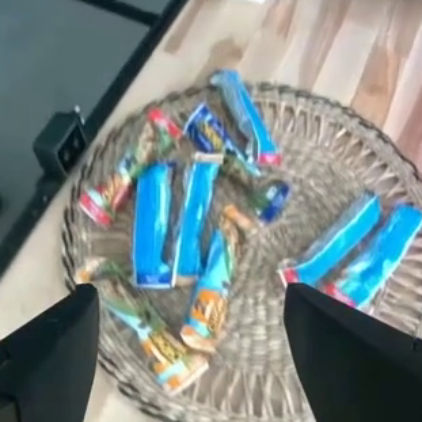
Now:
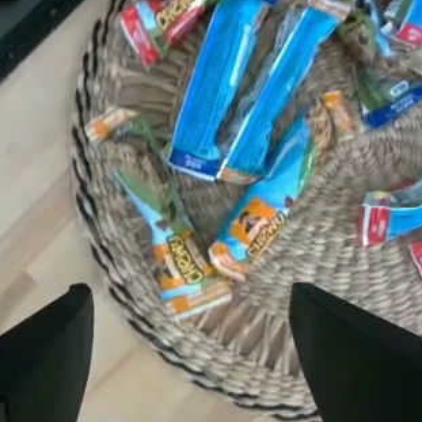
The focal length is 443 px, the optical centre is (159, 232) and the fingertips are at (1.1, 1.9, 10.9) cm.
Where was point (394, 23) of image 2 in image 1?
[253, 156]
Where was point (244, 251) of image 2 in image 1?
[206, 328]
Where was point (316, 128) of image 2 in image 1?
[226, 232]
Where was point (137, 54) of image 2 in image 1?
[96, 222]
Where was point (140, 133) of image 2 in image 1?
[111, 270]
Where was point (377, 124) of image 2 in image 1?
[270, 218]
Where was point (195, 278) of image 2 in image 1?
[177, 357]
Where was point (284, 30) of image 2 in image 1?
[186, 180]
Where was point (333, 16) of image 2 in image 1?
[214, 163]
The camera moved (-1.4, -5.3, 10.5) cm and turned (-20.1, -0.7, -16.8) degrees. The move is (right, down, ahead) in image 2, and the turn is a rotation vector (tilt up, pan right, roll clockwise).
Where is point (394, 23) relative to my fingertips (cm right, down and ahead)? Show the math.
In image 1: (253, 156)
Lens distortion: small
Corrected for the turn = (253, 156) rotated by (20.1, 0.7, 16.8) degrees = (315, 18)
Parallax in x = 315 - 394 = -79 px
Pixels from centre = 315 - 159 = 156 px
Depth = (focal length * move right - pixels from centre * move ahead) / parallax = (443 * (-1.4) - 156 * 10.5) / (-79) = (-620.2 - 1638) / (-79) = -2258.2 / (-79) = 28.6 cm
Right of the camera ~ 15.4 cm
Down from the camera ~ -13.6 cm
Offset = (right, down, depth) - fingertips = (15.4, -13.6, 28.6) - (1.1, 1.9, 10.9) = (14.3, -15.5, 17.7) cm
Between the fingers? no
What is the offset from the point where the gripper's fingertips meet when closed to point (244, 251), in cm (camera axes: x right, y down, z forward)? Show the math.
In image 1: (206, 328)
Lens distortion: small
Corrected for the turn = (206, 328) rotated by (20.1, 0.7, 16.8) degrees = (204, 183)
Parallax in y = 183 - 251 = -68 px
Pixels from centre = 183 - 232 = -49 px
Depth = (focal length * move down - pixels from centre * move ahead) / parallax = (443 * (-5.3) - (-49) * 10.5) / (-68) = (-2347.9 - (-514.5)) / (-68) = -1833.4 / (-68) = 27.0 cm
Right of the camera = (x - centre x) * depth / focal length = (244 - 159) * 27.0 / 443 = 5.2 cm
Down from the camera = (y - centre y) * depth / focal length = (251 - 232) * 27.0 / 443 = 1.2 cm
Offset = (right, down, depth) - fingertips = (5.2, 1.2, 27.0) - (1.1, 1.9, 10.9) = (4.1, -0.7, 16.1) cm
Between the fingers? no
